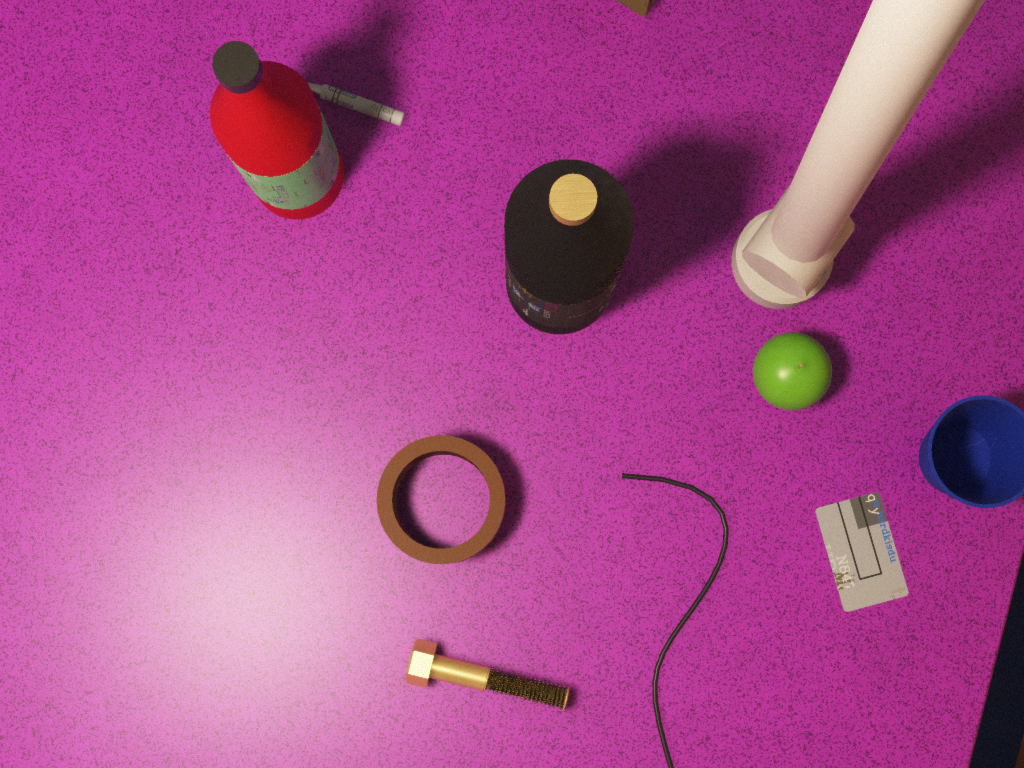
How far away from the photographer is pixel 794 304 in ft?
4.27

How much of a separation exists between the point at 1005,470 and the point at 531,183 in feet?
1.54

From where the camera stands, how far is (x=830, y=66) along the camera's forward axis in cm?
134.5

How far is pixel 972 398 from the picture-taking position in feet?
4.05

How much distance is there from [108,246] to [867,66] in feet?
2.40

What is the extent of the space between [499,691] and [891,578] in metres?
0.33

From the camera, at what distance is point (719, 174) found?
133.5 centimetres

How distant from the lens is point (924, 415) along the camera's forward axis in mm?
1314

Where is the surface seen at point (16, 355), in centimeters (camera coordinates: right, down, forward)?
(-40.4, -2.3, 132.0)

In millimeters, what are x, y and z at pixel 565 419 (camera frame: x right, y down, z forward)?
(43, 29, 1314)

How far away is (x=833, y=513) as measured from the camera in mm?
1305

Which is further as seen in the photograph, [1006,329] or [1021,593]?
[1021,593]

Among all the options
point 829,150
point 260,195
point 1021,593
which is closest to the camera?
point 829,150

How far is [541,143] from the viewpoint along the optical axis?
4.391ft

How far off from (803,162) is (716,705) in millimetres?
475

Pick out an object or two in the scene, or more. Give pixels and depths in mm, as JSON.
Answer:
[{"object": "marker", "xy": [358, 103], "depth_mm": 1330}]

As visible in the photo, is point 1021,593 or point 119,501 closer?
point 119,501

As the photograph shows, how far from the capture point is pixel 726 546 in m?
1.30
